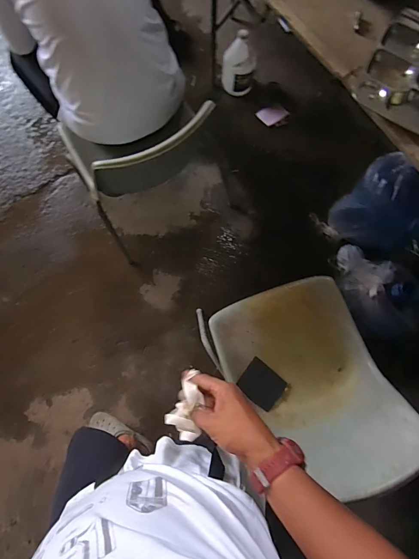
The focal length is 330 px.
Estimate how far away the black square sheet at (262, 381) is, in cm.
109.0
